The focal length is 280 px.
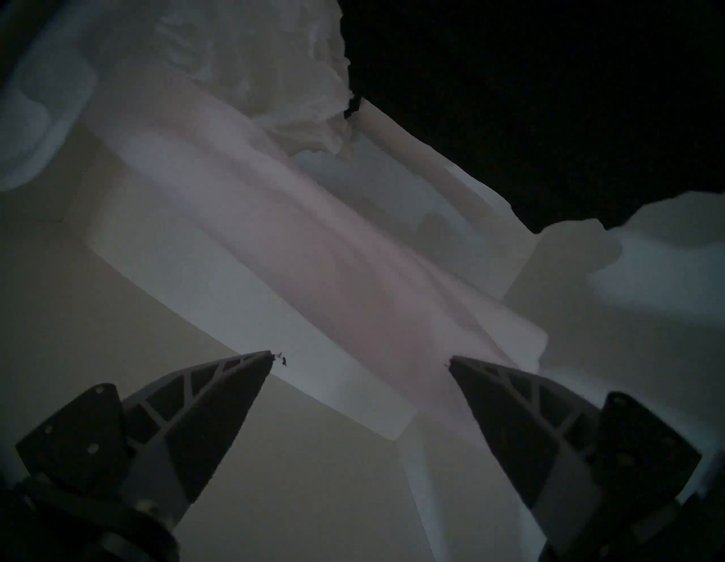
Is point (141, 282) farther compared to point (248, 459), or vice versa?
point (141, 282)

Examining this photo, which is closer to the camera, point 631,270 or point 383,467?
point 631,270

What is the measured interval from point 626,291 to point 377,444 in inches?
23.25

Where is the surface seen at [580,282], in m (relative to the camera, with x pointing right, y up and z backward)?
(0.411, 0.000, -0.472)

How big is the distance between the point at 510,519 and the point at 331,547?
260mm

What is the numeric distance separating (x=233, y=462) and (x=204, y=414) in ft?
1.291

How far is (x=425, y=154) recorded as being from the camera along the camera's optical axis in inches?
22.24

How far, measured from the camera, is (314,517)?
359 mm

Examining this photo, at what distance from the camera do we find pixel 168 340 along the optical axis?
1.602ft

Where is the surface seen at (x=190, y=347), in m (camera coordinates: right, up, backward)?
(-0.339, -0.130, -0.515)

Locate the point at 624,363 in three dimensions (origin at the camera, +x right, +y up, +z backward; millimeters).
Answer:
(369, -113, -320)

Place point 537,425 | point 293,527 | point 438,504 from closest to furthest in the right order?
point 537,425
point 293,527
point 438,504

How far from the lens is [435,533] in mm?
419

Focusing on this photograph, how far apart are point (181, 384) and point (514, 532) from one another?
47.9cm

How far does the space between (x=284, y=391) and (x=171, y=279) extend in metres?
0.341

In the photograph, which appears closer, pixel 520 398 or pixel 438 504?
pixel 520 398

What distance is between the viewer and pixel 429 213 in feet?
1.920

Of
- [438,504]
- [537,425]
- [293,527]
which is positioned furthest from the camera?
[438,504]

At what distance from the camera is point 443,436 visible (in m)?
0.562

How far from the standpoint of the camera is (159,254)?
533 mm

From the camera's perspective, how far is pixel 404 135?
0.554 meters

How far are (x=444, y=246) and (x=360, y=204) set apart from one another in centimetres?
20.7

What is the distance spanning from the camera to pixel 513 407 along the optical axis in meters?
0.074
